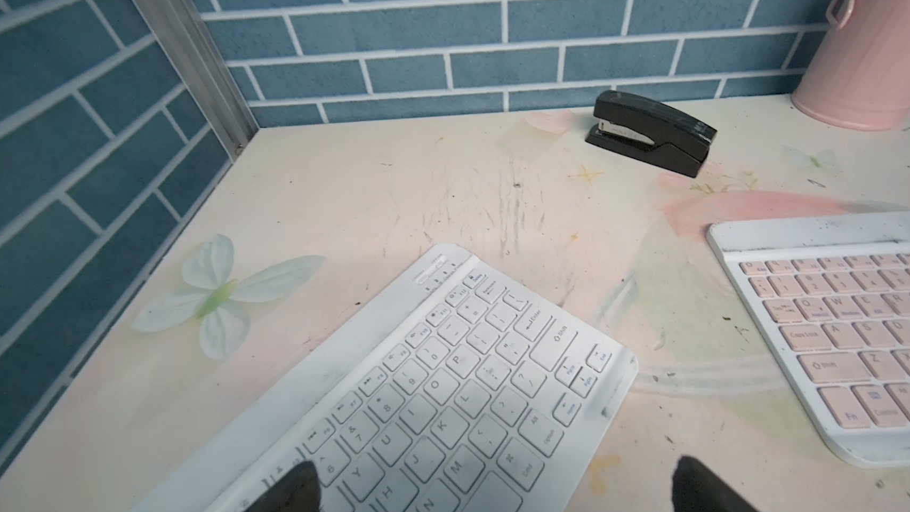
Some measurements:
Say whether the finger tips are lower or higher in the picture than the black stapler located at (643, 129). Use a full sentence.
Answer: In the picture, the finger tips appear lower than the black stapler located at (643, 129).
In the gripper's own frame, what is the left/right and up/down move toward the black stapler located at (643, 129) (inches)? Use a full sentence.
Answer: Move the gripper 4.9 in to the right and 1.7 in up.
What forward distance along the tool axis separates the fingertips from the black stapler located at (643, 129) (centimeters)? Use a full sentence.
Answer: The approach-axis offset between the TCP and the black stapler located at (643, 129) is 25.5 cm.
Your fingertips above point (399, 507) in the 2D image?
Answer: Yes.
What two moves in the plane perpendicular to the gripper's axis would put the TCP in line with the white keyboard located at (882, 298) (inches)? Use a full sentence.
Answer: It's 8.9 in to the right and 1.0 in down in the gripper's frame.
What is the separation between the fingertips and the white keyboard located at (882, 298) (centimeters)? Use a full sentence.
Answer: From the fingertips, the distance to the white keyboard located at (882, 298) comes to 25.5 cm.
